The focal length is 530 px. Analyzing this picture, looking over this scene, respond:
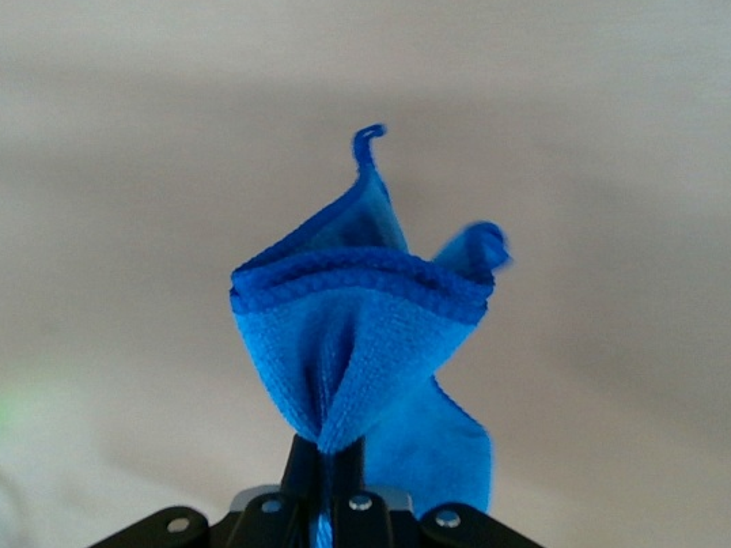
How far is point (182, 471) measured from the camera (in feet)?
1.915

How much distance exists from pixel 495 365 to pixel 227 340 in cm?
24.7

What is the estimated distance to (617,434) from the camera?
0.390 metres

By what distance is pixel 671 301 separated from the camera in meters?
0.347

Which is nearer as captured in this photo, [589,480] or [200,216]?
[589,480]

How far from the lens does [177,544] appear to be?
10.4 centimetres

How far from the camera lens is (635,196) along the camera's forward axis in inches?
13.16

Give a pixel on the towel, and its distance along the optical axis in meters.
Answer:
[356,336], 0.144 meters

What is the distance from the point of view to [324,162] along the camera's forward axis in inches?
15.91

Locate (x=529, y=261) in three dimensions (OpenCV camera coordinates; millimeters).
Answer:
(116, -9, 373)

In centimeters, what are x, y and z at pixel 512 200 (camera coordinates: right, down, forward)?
(10.2, -5.1, 36.3)

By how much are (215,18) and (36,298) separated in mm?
386

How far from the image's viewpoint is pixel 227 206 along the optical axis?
0.449 m

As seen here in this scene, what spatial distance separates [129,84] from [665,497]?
54.1cm

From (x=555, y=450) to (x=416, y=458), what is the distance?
29.9cm

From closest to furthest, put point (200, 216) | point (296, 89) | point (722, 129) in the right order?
point (722, 129) < point (296, 89) < point (200, 216)

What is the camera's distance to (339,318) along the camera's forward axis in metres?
0.143

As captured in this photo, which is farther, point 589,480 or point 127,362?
point 127,362
